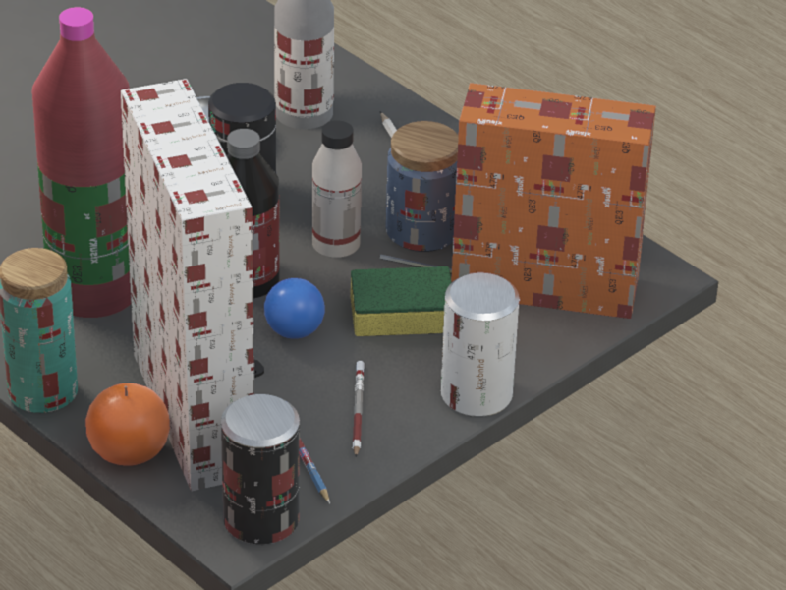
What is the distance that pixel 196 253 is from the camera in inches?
85.57

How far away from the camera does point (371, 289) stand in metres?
2.508

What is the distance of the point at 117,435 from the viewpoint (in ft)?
7.604

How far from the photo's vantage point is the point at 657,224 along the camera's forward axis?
3.906 meters

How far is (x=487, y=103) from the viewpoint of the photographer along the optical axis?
245.0cm

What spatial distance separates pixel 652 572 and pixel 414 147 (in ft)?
3.226

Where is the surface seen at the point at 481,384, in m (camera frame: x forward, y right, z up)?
(2.393, 0.080, -0.081)

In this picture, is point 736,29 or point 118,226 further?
point 736,29

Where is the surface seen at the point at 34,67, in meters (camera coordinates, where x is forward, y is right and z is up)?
(2.842, -0.384, 0.244)

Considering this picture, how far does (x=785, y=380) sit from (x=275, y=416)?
1.544 metres

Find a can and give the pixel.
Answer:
(479,344)

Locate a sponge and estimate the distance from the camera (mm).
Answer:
(399,300), 2497 mm

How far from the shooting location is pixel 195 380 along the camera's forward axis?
2258mm

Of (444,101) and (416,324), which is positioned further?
(444,101)

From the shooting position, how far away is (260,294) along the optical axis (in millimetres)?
2548

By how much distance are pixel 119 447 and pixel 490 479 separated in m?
1.213

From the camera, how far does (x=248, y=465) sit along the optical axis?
2.226 meters

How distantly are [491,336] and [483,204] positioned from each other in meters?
0.174

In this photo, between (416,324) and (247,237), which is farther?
(416,324)
